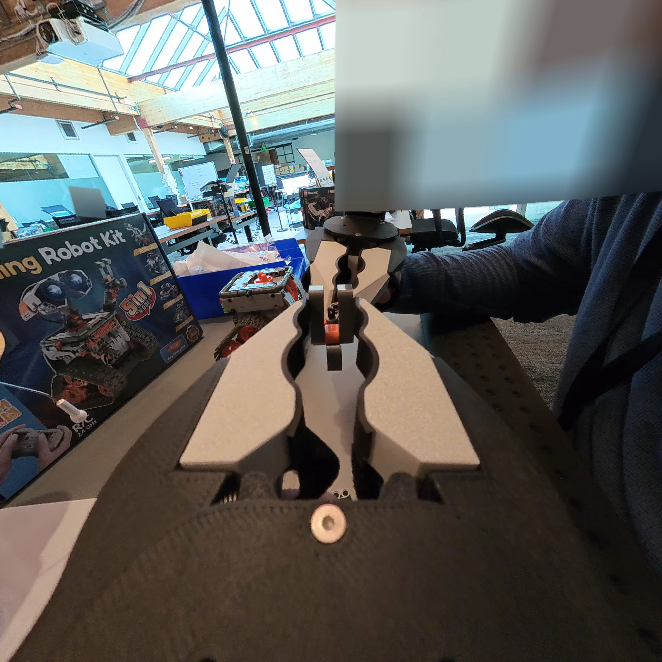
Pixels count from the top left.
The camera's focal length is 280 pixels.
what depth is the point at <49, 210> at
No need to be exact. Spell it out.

Four hundred twenty-one centimetres

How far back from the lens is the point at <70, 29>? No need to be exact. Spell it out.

Two hundred ninety-six centimetres

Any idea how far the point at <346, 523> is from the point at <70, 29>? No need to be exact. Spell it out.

Five hundred eighteen centimetres

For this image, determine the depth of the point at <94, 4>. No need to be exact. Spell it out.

Three hundred fifteen centimetres

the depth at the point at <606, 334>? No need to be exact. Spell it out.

Twenty-three centimetres

